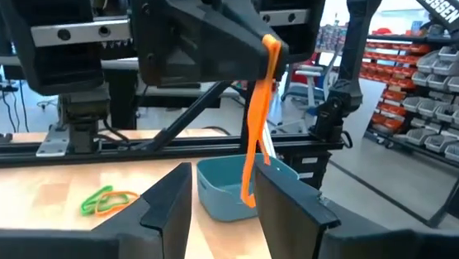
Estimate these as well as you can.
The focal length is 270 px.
Depth-wise, along the approach, the teal basket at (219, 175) lies in front of the fingers by 32 centimetres.
